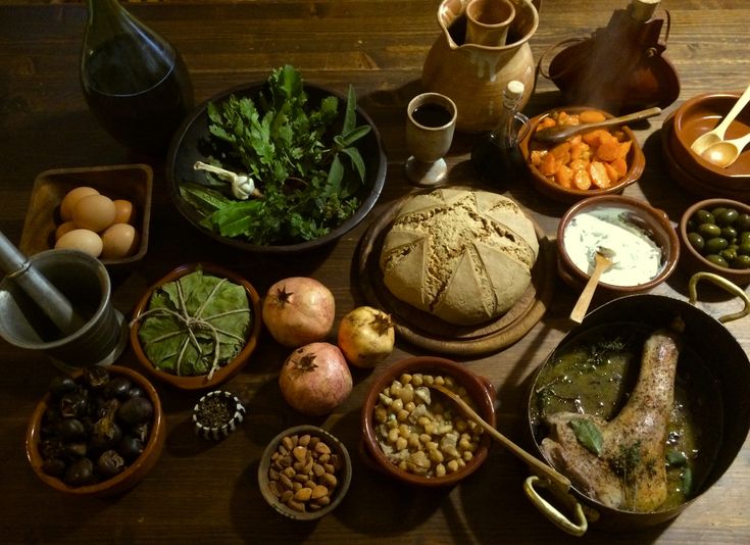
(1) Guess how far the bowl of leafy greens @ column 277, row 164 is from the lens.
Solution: 1111 mm
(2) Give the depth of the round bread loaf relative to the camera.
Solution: 1047 mm
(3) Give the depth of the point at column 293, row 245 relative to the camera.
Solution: 1051 mm
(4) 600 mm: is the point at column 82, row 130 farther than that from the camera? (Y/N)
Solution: Y
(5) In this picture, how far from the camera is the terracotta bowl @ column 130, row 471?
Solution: 935 mm
